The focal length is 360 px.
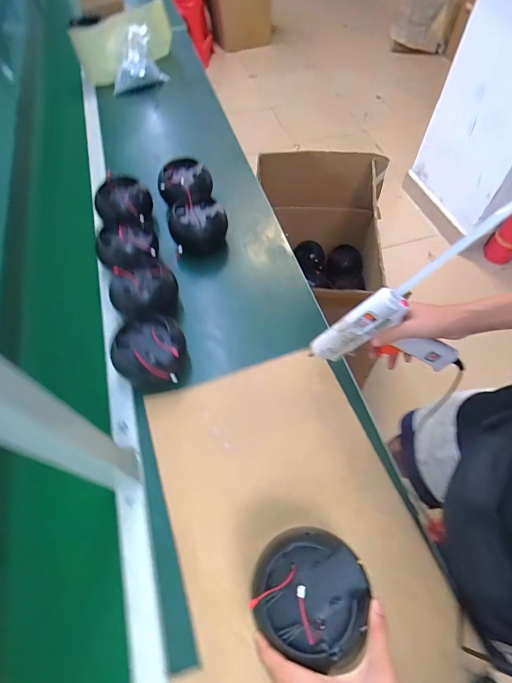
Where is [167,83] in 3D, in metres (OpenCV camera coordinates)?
(-0.307, -0.898, 1.250)

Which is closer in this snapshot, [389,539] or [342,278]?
[389,539]

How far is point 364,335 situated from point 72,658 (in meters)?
1.008

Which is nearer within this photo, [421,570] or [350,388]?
[421,570]

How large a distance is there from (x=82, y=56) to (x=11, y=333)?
943 millimetres

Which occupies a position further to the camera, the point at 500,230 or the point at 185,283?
the point at 500,230

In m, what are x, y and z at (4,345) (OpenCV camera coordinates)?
(-0.757, 0.013, 1.083)

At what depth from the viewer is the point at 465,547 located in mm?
397

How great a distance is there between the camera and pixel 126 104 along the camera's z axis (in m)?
1.230

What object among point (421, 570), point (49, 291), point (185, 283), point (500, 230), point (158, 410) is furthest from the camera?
point (500, 230)

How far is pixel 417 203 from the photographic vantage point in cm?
185.5

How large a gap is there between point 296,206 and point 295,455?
1.028 metres

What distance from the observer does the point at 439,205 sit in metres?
1.818

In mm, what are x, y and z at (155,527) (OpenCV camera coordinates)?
(-151, 278, 538)

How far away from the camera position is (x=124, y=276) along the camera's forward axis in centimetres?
67.2

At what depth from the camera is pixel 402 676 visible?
444 mm

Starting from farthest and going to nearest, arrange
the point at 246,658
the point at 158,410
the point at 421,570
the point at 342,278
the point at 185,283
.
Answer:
the point at 342,278 → the point at 185,283 → the point at 158,410 → the point at 421,570 → the point at 246,658

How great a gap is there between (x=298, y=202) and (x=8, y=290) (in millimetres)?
1004

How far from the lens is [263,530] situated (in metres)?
0.538

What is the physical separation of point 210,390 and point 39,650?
75.2 centimetres

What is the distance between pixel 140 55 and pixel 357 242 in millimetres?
994

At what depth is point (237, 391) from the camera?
2.034 feet

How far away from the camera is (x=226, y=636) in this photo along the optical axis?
464 mm
